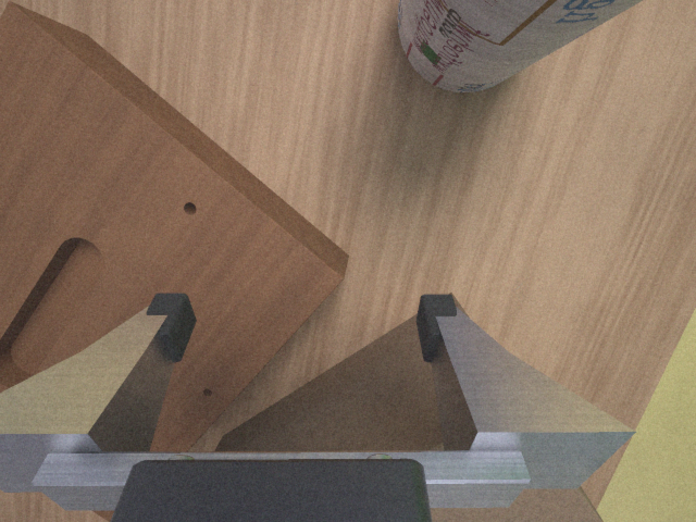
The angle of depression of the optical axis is 74 deg.
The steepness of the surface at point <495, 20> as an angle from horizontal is 90 deg.
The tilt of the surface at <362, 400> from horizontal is 90 deg.
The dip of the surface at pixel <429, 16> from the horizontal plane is 90 deg.
